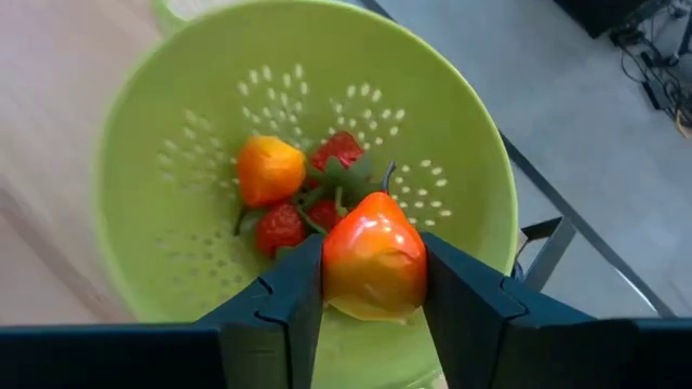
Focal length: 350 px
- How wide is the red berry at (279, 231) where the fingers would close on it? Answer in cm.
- 2.2 centimetres, roughly.
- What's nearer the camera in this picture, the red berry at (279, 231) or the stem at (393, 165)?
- The red berry is closest.
